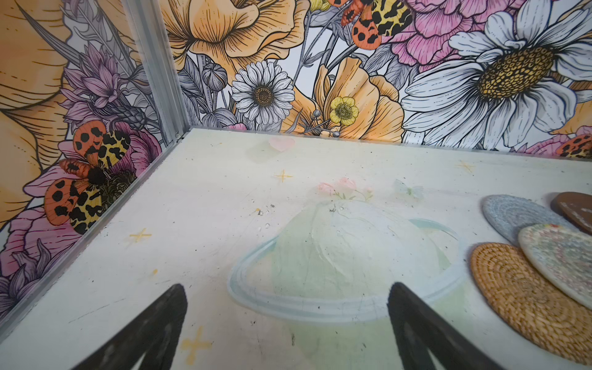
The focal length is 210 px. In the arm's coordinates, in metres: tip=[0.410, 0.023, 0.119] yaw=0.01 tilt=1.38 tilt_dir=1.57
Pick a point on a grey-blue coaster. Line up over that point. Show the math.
Grey-blue coaster: at (510, 213)
Spot straight below the gripper: (281, 368)
Gap right in the picture ≈ 0.309 m
Gap up in the picture ≈ 0.147 m
Picture right, in the arm's axes = (cos(yaw), sin(yaw)) = (cos(0.01), sin(0.01)) = (1.000, 0.010)
Picture up, in the arm's axes = (-sin(yaw), cos(yaw)) = (-0.010, 1.000)
Move = gap right · picture right + gap up · picture up = 0.309 · (1.000, 0.010) + 0.147 · (-0.010, 1.000) = (0.308, 0.150) m
New position = tip + move = (0.410, 0.023) + (0.308, 0.150) = (0.718, 0.173) m
Distance to move = √(0.308² + 0.150²) = 0.343 m
Already lined up (within 0.02 m)? 0.343 ≥ 0.02, so no
